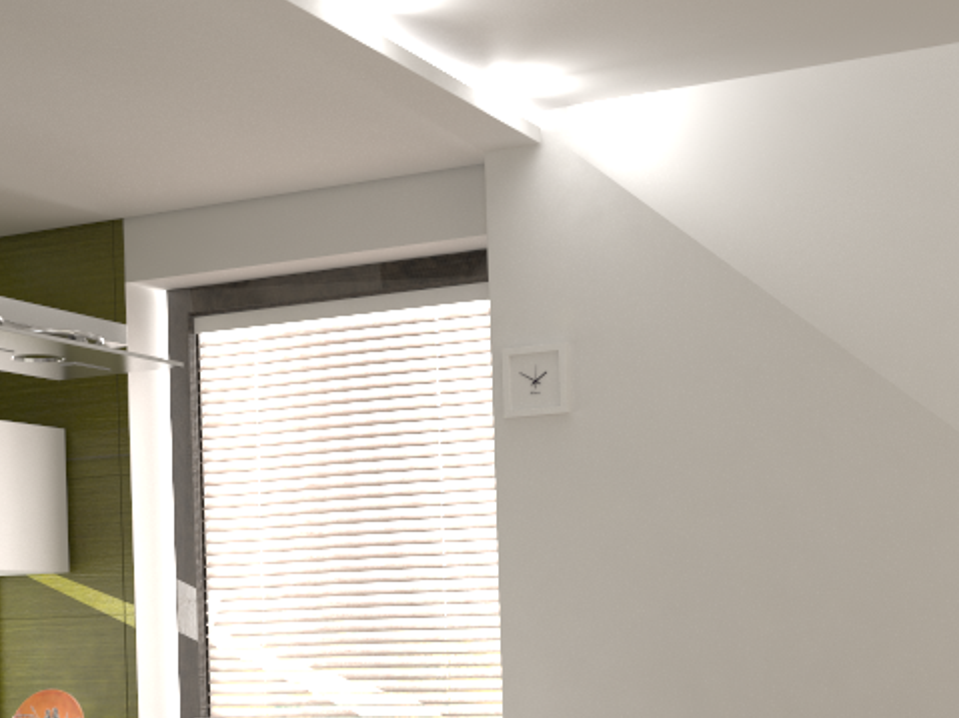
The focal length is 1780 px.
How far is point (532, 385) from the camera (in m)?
4.559
